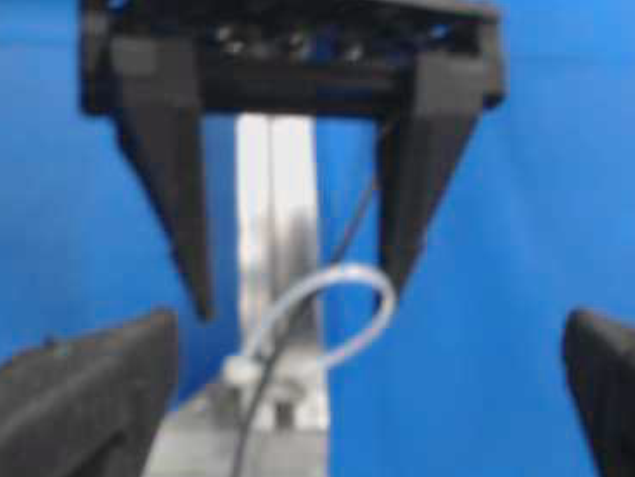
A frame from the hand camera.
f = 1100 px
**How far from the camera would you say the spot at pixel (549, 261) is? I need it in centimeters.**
46.5 cm

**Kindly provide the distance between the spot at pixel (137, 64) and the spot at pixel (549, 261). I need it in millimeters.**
220 mm

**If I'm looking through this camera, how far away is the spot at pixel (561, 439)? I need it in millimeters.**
402 mm

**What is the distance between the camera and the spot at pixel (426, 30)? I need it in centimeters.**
35.0 cm

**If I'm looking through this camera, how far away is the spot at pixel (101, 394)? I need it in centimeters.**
12.0 cm

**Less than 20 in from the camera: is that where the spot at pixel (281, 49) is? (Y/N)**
Y

